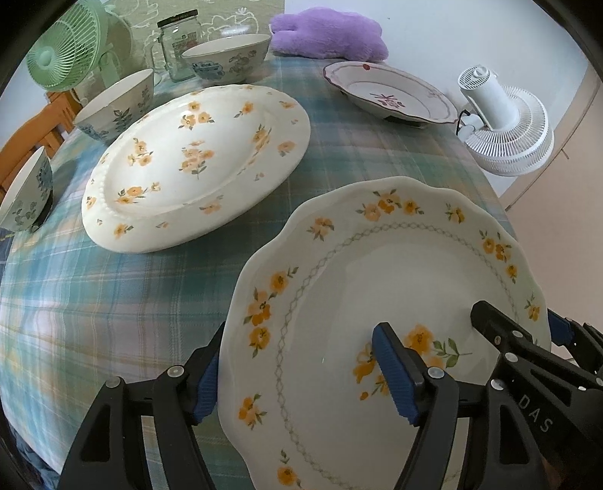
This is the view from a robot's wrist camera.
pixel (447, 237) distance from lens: 5.3 inches
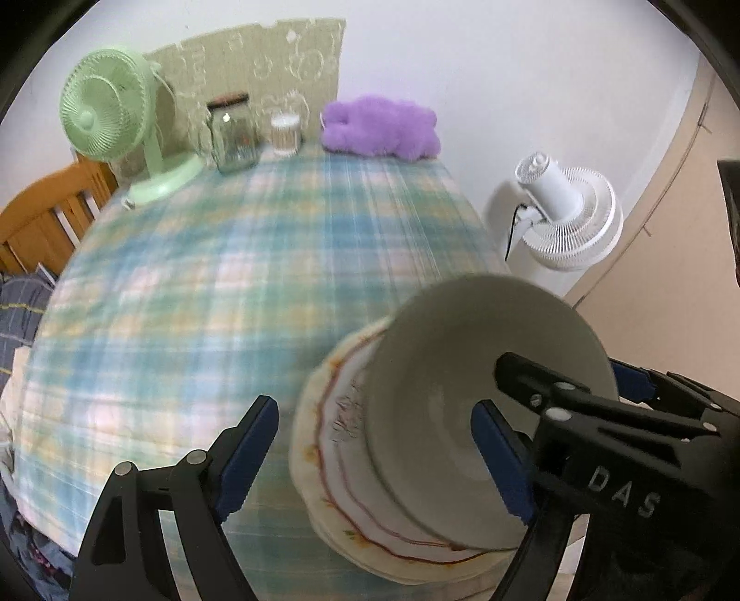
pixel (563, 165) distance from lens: 22.7 inches
